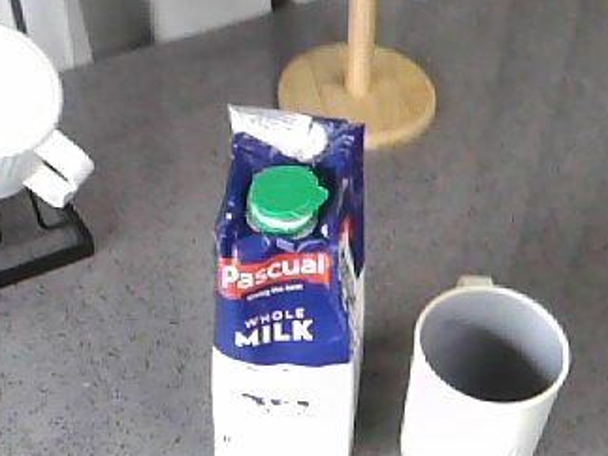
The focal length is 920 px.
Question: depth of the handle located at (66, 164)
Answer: Around 53.3 centimetres

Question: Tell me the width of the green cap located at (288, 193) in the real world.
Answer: Around 3.3 centimetres

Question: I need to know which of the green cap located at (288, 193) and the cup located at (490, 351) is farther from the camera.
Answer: The cup

